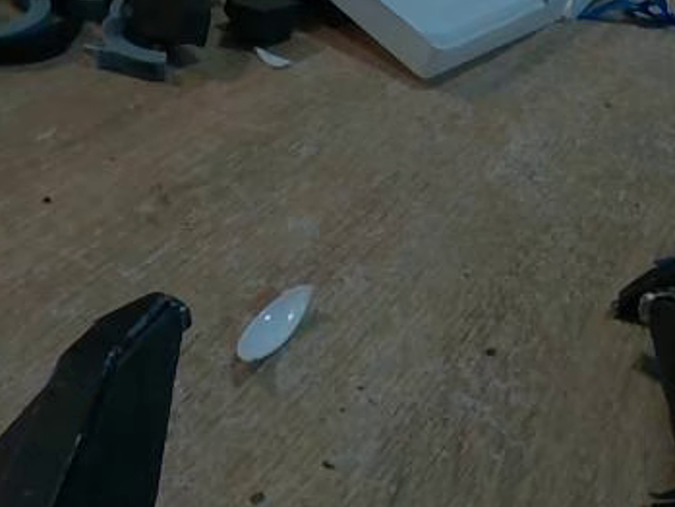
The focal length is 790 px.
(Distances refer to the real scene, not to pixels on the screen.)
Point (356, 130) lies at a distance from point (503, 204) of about 72 mm.
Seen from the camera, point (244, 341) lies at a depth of 237 mm.
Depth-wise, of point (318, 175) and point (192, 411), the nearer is point (192, 411).
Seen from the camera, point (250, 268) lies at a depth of 263 mm.
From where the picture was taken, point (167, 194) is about 289 mm away.
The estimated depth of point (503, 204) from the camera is 310 mm.
